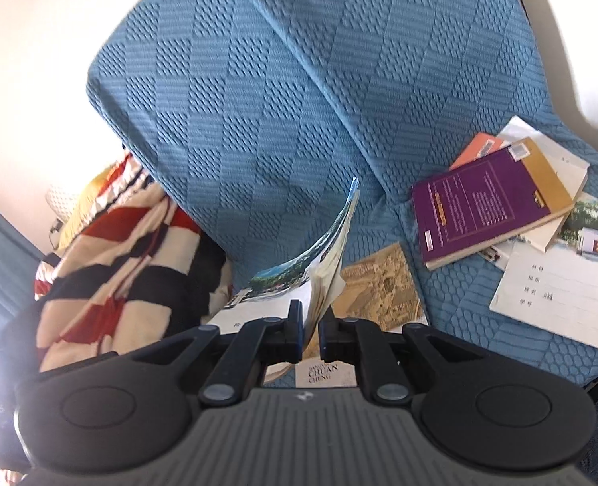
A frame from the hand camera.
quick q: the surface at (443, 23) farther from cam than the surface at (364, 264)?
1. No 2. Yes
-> 1
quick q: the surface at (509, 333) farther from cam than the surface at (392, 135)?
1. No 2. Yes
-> 1
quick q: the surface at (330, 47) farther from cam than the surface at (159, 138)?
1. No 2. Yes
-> 1
